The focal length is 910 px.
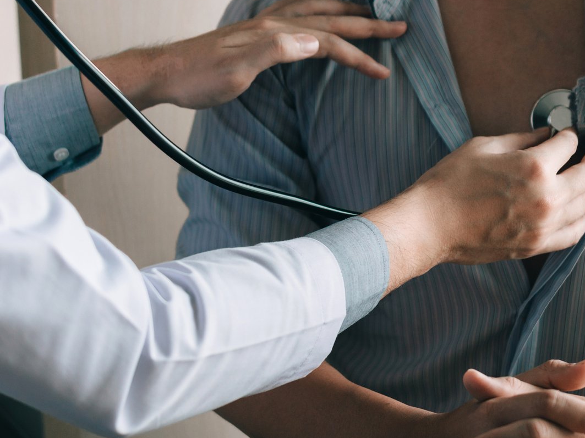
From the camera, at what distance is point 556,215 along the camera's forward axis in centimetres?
86

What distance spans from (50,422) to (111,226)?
12.7 inches

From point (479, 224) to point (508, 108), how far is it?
0.26 m

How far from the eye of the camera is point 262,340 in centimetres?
72

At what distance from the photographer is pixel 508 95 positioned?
1.05m

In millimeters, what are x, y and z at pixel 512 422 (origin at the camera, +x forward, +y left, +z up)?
(796, -188, -175)

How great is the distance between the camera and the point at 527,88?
3.42 ft

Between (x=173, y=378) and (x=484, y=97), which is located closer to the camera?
(x=173, y=378)

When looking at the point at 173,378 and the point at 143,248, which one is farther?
the point at 143,248

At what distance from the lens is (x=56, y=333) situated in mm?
634

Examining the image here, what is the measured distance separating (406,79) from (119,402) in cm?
55

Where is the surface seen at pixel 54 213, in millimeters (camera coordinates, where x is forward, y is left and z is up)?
(668, 176, 4)

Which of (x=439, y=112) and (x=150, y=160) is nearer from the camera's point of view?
(x=439, y=112)

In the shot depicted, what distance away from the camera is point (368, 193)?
1077 millimetres

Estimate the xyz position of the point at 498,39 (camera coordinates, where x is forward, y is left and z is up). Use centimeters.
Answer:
(106, -24, 21)

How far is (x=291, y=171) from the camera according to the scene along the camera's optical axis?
1.10 metres

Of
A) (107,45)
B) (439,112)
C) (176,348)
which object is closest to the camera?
(176,348)

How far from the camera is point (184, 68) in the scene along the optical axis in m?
1.06

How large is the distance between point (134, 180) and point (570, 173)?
69cm

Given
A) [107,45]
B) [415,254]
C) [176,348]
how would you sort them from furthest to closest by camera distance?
[107,45]
[415,254]
[176,348]

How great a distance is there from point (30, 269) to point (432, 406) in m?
0.61

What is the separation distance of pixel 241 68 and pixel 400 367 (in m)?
0.40

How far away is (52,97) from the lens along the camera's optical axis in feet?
3.66
